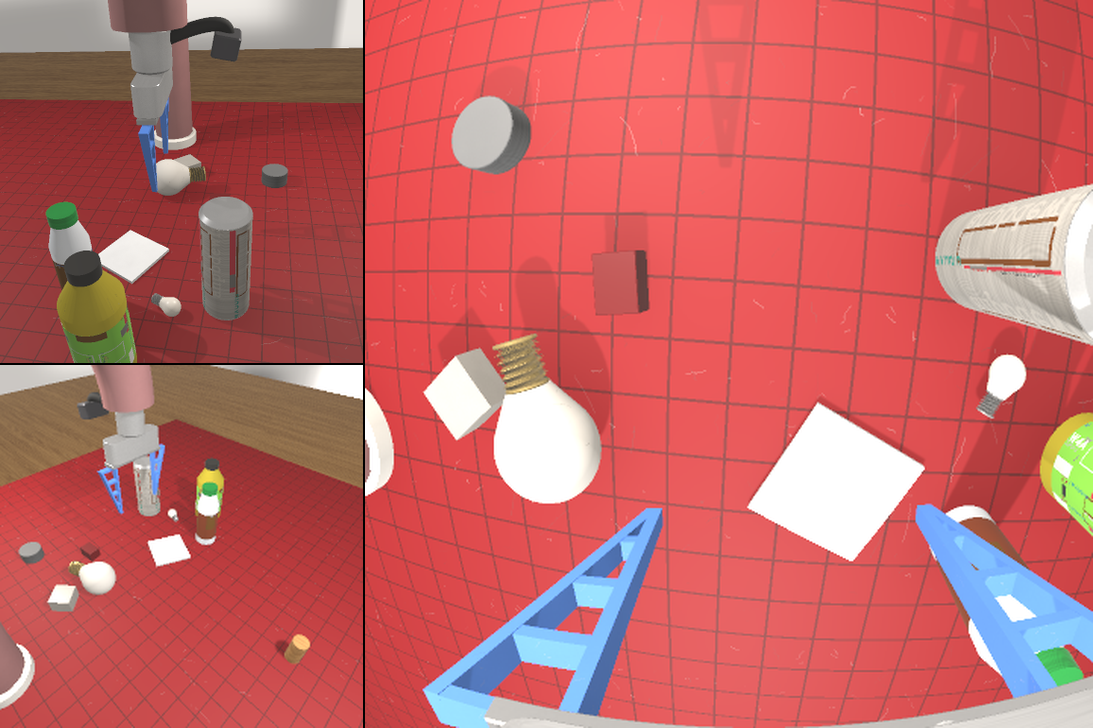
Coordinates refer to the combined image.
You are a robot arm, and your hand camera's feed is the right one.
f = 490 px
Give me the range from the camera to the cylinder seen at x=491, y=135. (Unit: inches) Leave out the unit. 9
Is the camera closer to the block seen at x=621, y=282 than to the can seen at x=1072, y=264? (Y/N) N
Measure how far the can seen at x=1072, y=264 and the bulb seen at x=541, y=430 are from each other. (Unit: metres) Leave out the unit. 0.23
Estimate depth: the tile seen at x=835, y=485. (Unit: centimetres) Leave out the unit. 26
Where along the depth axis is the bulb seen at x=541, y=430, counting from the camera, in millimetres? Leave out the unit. 225
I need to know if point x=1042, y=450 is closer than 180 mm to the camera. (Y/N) N
